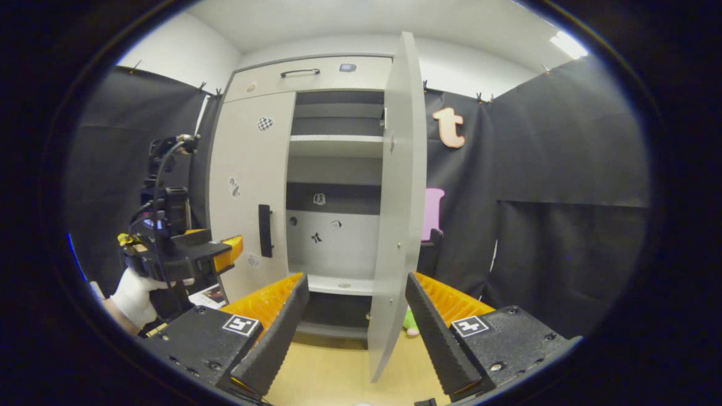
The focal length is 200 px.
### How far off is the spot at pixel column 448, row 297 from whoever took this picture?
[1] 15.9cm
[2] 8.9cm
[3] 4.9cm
[2]

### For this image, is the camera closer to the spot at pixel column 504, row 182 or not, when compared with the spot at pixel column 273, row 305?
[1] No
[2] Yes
[1]

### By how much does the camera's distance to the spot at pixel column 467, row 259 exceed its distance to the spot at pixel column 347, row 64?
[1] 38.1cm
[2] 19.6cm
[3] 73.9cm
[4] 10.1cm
[1]

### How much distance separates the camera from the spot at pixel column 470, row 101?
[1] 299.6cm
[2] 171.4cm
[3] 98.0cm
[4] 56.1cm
[4]

